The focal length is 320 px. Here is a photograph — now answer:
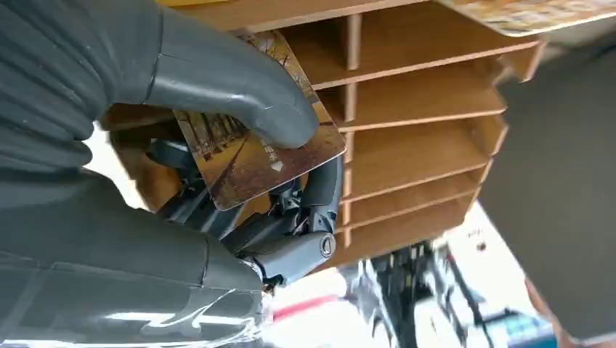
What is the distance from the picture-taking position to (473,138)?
21.1 cm
